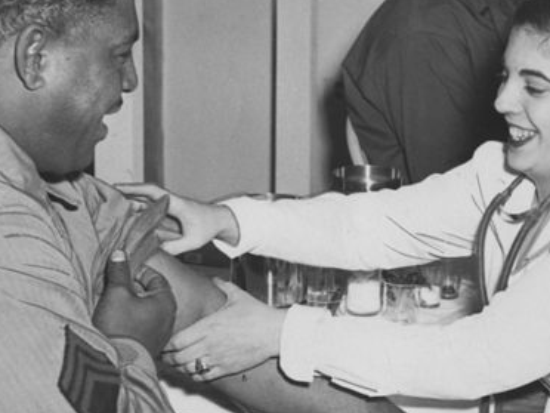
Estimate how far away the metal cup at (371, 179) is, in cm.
265.0
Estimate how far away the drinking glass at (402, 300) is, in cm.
234.0
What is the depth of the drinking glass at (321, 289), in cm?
246.1
